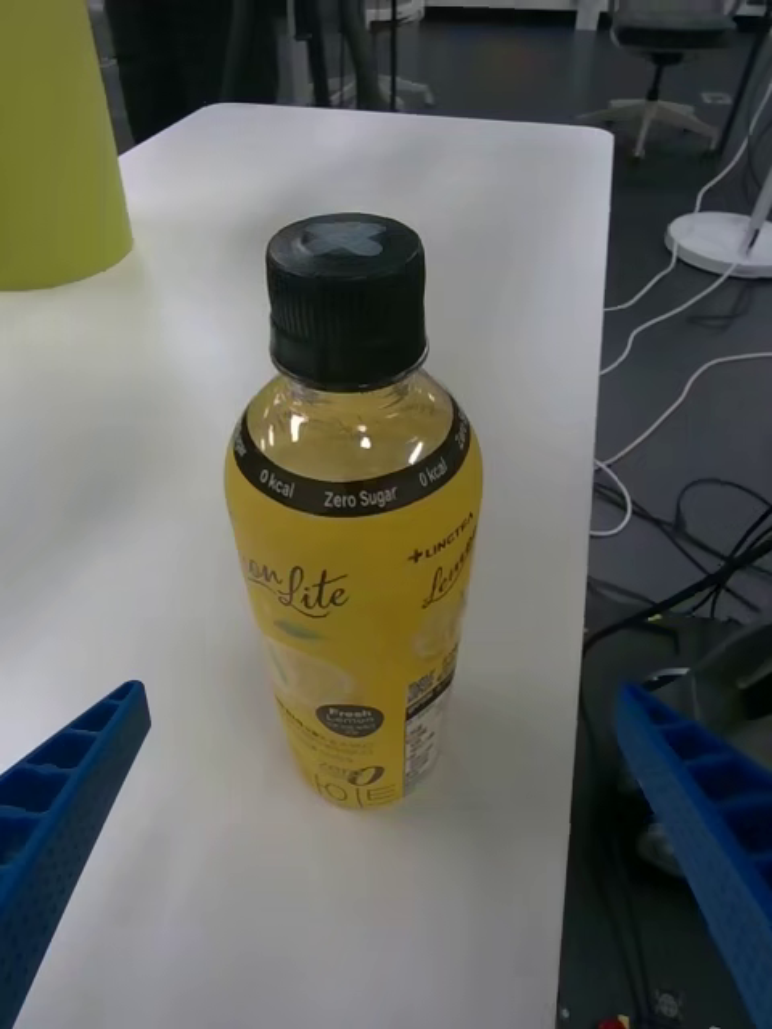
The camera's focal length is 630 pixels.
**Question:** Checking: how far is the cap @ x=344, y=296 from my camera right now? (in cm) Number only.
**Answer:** 10.8

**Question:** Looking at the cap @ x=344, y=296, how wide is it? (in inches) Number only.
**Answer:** 1.1

